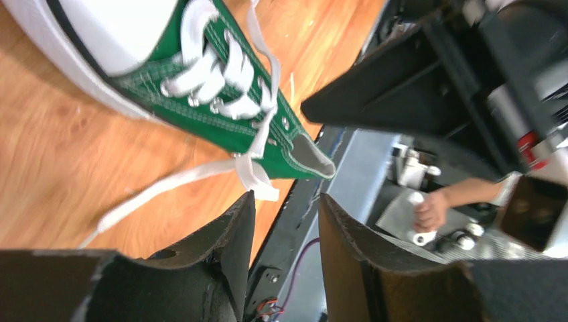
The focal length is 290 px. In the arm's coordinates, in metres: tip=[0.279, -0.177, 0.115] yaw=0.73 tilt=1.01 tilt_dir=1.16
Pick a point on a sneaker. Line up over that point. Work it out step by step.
Sneaker: at (159, 56)
Going straight down, the gripper lands at: (158, 142)
Offset right in the picture ≈ -0.016 m
Offset up in the picture ≈ 0.065 m
Picture right, in the arm's axes = (cos(yaw), sin(yaw)) = (cos(0.73), sin(0.73)) = (0.745, 0.667)
Picture up, in the arm's axes = (-sin(yaw), cos(yaw)) = (-0.667, 0.745)
Move = offset right · picture right + offset up · picture up = -0.016 · (0.745, 0.667) + 0.065 · (-0.667, 0.745) = (-0.055, 0.038) m
Goal = tip + move = (0.279, -0.177) + (-0.055, 0.038) = (0.224, -0.139) m
Distance to move = √((-0.055)² + 0.038²) = 0.067 m
Lined up before moving (within 0.02 m)? 0.067 ≥ 0.02, so no
